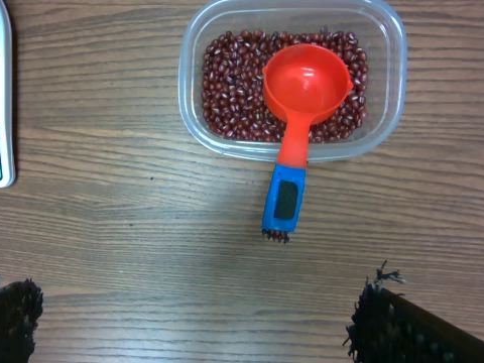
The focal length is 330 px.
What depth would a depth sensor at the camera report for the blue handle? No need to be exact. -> 221 millimetres
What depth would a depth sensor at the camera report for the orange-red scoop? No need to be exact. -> 270 millimetres
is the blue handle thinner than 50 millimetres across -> yes
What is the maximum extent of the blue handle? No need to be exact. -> 44 millimetres
